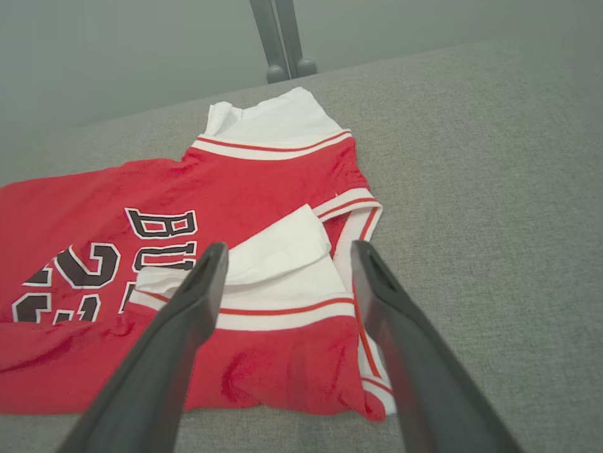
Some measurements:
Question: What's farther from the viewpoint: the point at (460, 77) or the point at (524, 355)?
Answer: the point at (460, 77)

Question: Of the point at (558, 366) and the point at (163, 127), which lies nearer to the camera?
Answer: the point at (558, 366)

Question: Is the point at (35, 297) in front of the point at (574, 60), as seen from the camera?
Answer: yes

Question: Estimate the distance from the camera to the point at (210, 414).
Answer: 19.3 centimeters

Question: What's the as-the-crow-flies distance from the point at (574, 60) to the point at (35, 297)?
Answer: 55.8 centimeters

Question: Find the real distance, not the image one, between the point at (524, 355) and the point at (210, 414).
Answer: 19.3 centimeters

